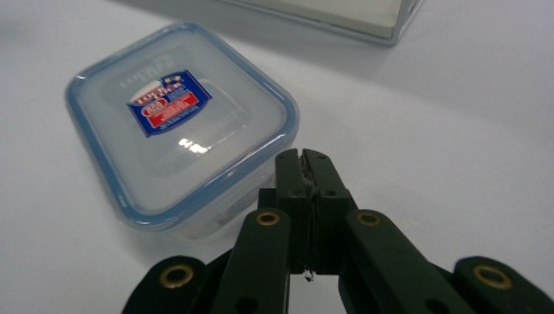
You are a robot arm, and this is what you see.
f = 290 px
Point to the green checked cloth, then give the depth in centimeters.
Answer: no green checked cloth in view
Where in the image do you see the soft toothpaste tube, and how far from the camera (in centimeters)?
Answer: no soft toothpaste tube in this image
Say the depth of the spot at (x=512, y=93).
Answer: ~18.5cm
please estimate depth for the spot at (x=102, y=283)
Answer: ~15.4cm
